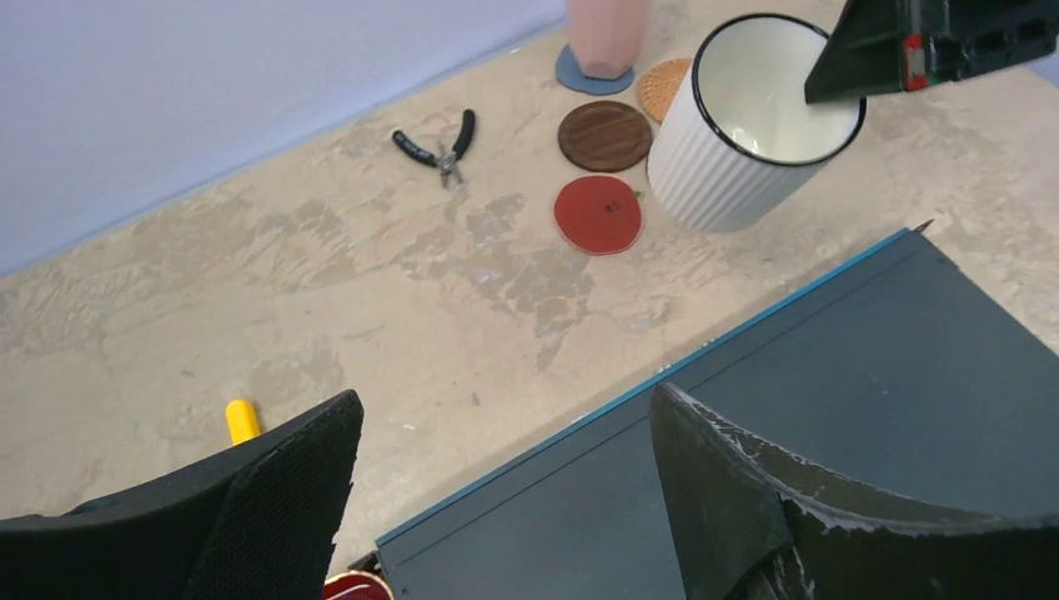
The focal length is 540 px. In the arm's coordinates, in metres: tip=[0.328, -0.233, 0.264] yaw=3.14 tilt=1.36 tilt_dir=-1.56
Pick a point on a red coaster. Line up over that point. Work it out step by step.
Red coaster: at (597, 206)
Where the gripper would land: (547, 515)
Gap right in the picture ≈ 0.046 m
Gap up in the picture ≈ 0.265 m
Picture right, in the arm's axes = (cos(yaw), sin(yaw)) = (cos(3.14), sin(3.14)) = (-1.000, 0.002)
Picture up, in the arm's axes = (-sin(yaw), cos(yaw)) = (-0.002, -1.000)
Move = gap right × picture right + gap up × picture up = 0.046 × (-1.000, 0.002) + 0.265 × (-0.002, -1.000) = (-0.047, -0.265) m
Target = tip + move = (0.328, -0.233) + (-0.047, -0.265) = (0.281, -0.498) m
Length of the move = √((-0.047)² + (-0.265)²) = 0.269 m
Already lined up (within 0.02 m)? 0.269 ≥ 0.02, so no
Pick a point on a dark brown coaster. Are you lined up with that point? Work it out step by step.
Dark brown coaster: at (605, 130)
Where the gripper would land: (547, 515)
Gap right in the picture ≈ 0.057 m
Gap up in the picture ≈ 0.355 m
Picture right, in the arm's axes = (cos(yaw), sin(yaw)) = (cos(3.14), sin(3.14)) = (-1.000, 0.002)
Picture up, in the arm's axes = (-sin(yaw), cos(yaw)) = (-0.002, -1.000)
Move = gap right × picture right + gap up × picture up = 0.057 × (-1.000, 0.002) + 0.355 × (-0.002, -1.000) = (-0.058, -0.355) m
Target = tip + move = (0.328, -0.233) + (-0.058, -0.355) = (0.270, -0.588) m
Length of the move = √((-0.058)² + (-0.355)²) = 0.360 m
Lined up (within 0.02 m)? 0.360 ≥ 0.02, so no
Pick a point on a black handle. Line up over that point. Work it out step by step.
Black handle: at (406, 144)
Where the gripper would land: (547, 515)
Gap right in the picture ≈ -0.135 m
Gap up in the picture ≈ 0.343 m
Picture right, in the arm's axes = (cos(yaw), sin(yaw)) = (cos(3.14), sin(3.14)) = (-1.000, 0.002)
Picture up, in the arm's axes = (-sin(yaw), cos(yaw)) = (-0.002, -1.000)
Move = gap right × picture right + gap up × picture up = -0.135 × (-1.000, 0.002) + 0.343 × (-0.002, -1.000) = (0.134, -0.343) m
Target = tip + move = (0.328, -0.233) + (0.134, -0.343) = (0.462, -0.576) m
Length of the move = √(0.134² + (-0.343)²) = 0.368 m
Already lined up (within 0.02 m)? 0.368 ≥ 0.02, so no
